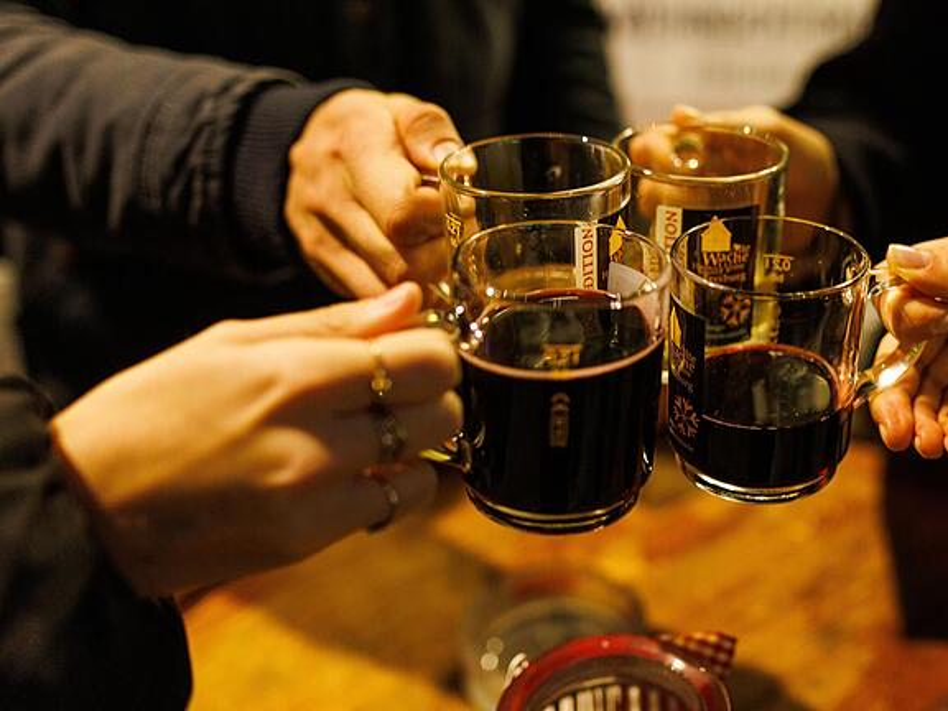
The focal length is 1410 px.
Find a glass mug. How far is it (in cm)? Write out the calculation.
Pixel: (555, 369)
Edge pixels: (552, 530), (562, 221)
Size in the image = √((562 - 552)² + (530 - 221)²) = 309 px
Real size ≈ 10.1 cm
Distance = focal length × real size / size in the image = 1410 × 10.1 / 309 = 46.1 cm
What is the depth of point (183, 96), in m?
0.638
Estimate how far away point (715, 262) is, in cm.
53.3
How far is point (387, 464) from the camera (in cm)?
44.2
